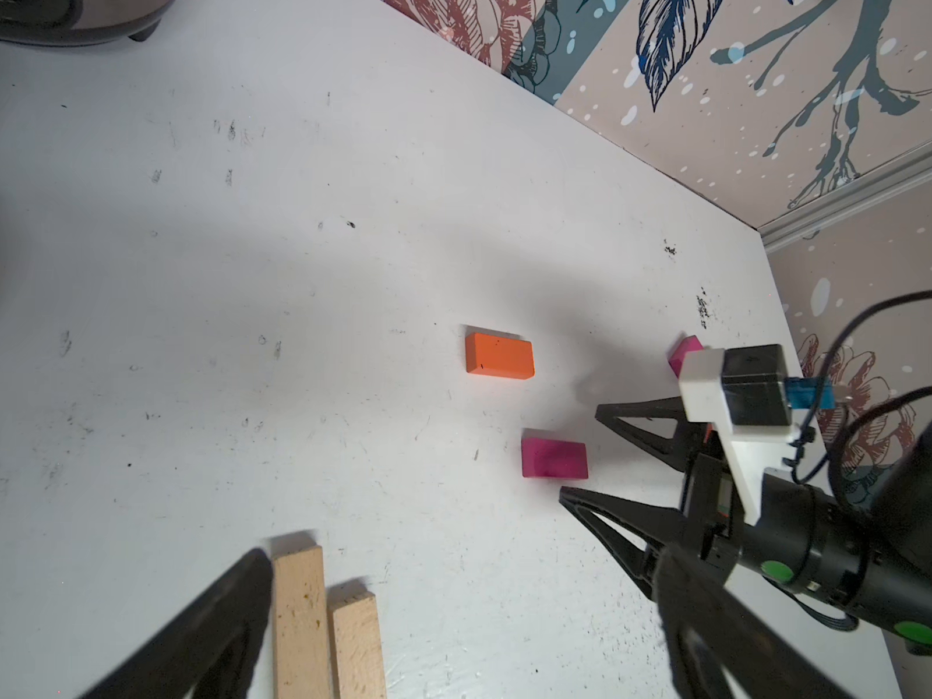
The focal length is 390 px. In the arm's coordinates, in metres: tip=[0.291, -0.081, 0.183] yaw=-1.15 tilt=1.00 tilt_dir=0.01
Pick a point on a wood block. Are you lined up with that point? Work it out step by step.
Wood block: at (356, 634)
Going straight down, the gripper lands at: (309, 541)
Offset right in the image ~ 0.030 m
Offset up in the image ~ -0.044 m
Image right, in the arm's axes = (cos(yaw), sin(yaw)) = (cos(-1.15), sin(-1.15)) = (0.408, -0.913)
Image up, in the arm's axes = (-sin(yaw), cos(yaw)) = (0.913, 0.408)
Move = offset right * image right + offset up * image up = 0.030 * (0.408, -0.913) + (-0.044) * (0.913, 0.408) = (-0.028, -0.045) m
New position = tip + move = (0.291, -0.081) + (-0.028, -0.045) = (0.263, -0.126) m
Length of the move = sqrt((-0.028)**2 + (-0.045)**2) = 0.053 m
Lined up (within 0.02 m)? 0.053 >= 0.02, so no
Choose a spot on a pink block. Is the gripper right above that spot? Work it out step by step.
Pink block: at (551, 459)
Going straight down, the gripper lands at: (309, 541)
Offset right in the image ~ 0.177 m
Offset up in the image ~ 0.053 m
Image right, in the arm's axes = (cos(yaw), sin(yaw)) = (cos(-1.15), sin(-1.15)) = (0.408, -0.913)
Image up, in the arm's axes = (-sin(yaw), cos(yaw)) = (0.913, 0.408)
Move = offset right * image right + offset up * image up = 0.177 * (0.408, -0.913) + 0.053 * (0.913, 0.408) = (0.121, -0.140) m
New position = tip + move = (0.291, -0.081) + (0.121, -0.140) = (0.412, -0.221) m
Length of the move = sqrt(0.121**2 + (-0.140)**2) = 0.185 m
Lined up (within 0.02 m)? 0.185 >= 0.02, so no
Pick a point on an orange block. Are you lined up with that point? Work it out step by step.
Orange block: at (496, 355)
Going straight down, the gripper lands at: (309, 541)
Offset right in the image ~ 0.124 m
Offset up in the image ~ 0.126 m
Image right, in the arm's axes = (cos(yaw), sin(yaw)) = (cos(-1.15), sin(-1.15)) = (0.408, -0.913)
Image up, in the arm's axes = (-sin(yaw), cos(yaw)) = (0.913, 0.408)
Move = offset right * image right + offset up * image up = 0.124 * (0.408, -0.913) + 0.126 * (0.913, 0.408) = (0.166, -0.062) m
New position = tip + move = (0.291, -0.081) + (0.166, -0.062) = (0.457, -0.143) m
Length of the move = sqrt(0.166**2 + (-0.062)**2) = 0.177 m
Lined up (within 0.02 m)? 0.177 >= 0.02, so no
